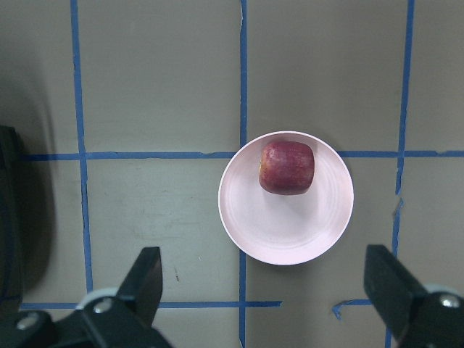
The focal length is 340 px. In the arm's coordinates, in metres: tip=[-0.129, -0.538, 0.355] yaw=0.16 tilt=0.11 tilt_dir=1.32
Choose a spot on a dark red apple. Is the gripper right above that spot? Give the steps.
Dark red apple: pixel (288, 167)
Spot straight below the gripper: (240, 175)
Error right in the picture ≈ 0.058 m
Error up in the picture ≈ 0.016 m
Picture right, in the arm's axes = (cos(yaw), sin(yaw)) = (cos(0.16), sin(0.16)) = (0.987, 0.159)
Picture up, in the arm's axes = (-sin(yaw), cos(yaw)) = (-0.159, 0.987)
Move = error right * picture right + error up * picture up = 0.058 * (0.987, 0.159) + 0.016 * (-0.159, 0.987) = (0.055, 0.025) m
Target = tip + move = (-0.129, -0.538) + (0.055, 0.025) = (-0.074, -0.513) m
Distance to move = sqrt(0.055^2 + 0.025^2) = 0.060 m
Lined up (within 0.02 m)? 0.060 >= 0.02, so no
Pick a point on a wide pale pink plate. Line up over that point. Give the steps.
Wide pale pink plate: pixel (283, 232)
Spot straight below the gripper: (240, 175)
Error right in the picture ≈ 0.064 m
Error up in the picture ≈ -0.090 m
Picture right, in the arm's axes = (cos(yaw), sin(yaw)) = (cos(0.16), sin(0.16)) = (0.987, 0.159)
Picture up, in the arm's axes = (-sin(yaw), cos(yaw)) = (-0.159, 0.987)
Move = error right * picture right + error up * picture up = 0.064 * (0.987, 0.159) + (-0.090) * (-0.159, 0.987) = (0.077, -0.079) m
Target = tip + move = (-0.129, -0.538) + (0.077, -0.079) = (-0.052, -0.617) m
Distance to move = sqrt(0.077^2 + (-0.079)^2) = 0.110 m
Lined up before moving (within 0.02 m)? 0.110 >= 0.02, so no
